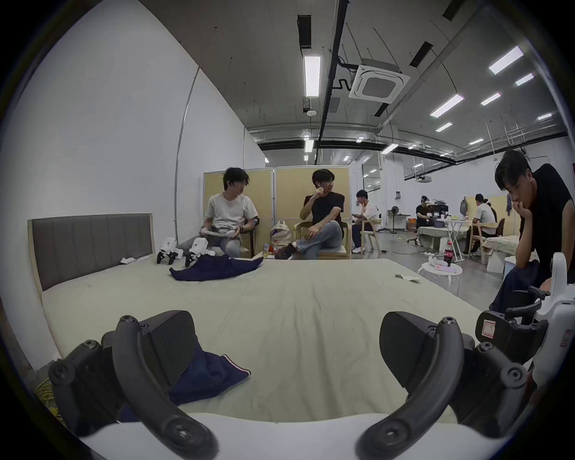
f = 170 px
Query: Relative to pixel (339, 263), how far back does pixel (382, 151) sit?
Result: Roughly 5.10 metres.
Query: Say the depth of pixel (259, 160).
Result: The depth is 5.48 metres.
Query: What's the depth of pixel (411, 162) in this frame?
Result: It's roughly 6.63 metres from the lens.
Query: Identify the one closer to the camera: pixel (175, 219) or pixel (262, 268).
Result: Pixel (262, 268).
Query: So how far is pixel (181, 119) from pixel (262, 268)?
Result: I'd say 2.04 metres.
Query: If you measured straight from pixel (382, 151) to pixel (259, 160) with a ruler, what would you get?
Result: It comes to 5.26 metres.
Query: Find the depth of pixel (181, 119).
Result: Roughly 1.54 metres.
